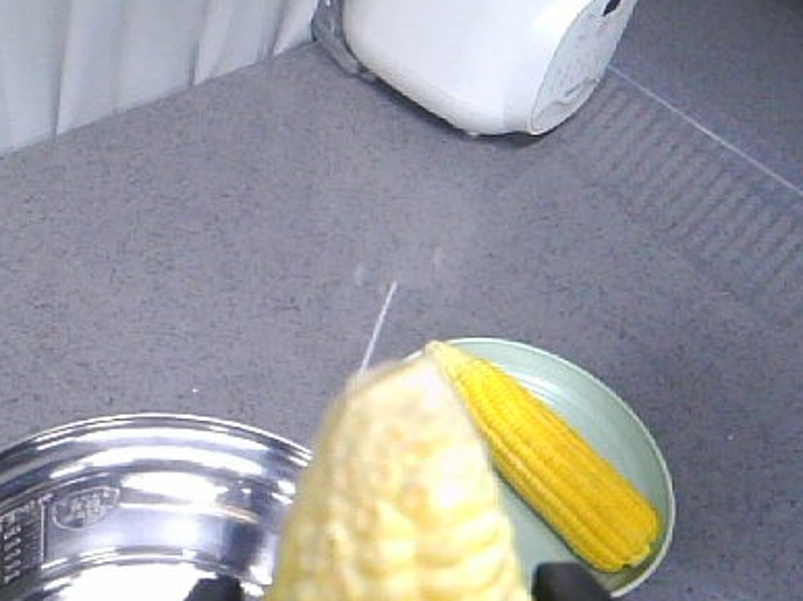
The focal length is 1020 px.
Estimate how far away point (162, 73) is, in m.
0.79
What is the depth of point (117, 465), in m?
0.42
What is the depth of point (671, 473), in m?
0.68
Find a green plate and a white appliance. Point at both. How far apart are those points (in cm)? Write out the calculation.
Green plate: pixel (571, 392), depth ≈ 67.5 cm
White appliance: pixel (494, 25), depth ≈ 77.3 cm
Offset across the image ≈ 27.9 cm
Depth offset = 77.3 - 67.5 = 9.8 cm
Straight-line distance = √(offset across the image² + depth offset²) = √(27.9² + 9.8²) = 29.6 cm
